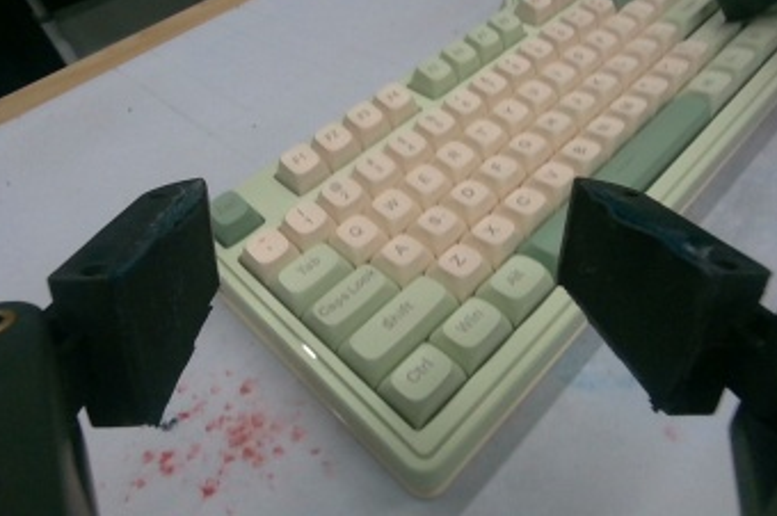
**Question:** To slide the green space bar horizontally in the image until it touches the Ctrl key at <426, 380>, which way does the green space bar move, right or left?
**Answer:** left

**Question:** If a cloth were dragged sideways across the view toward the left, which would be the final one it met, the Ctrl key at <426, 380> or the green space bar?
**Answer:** the Ctrl key

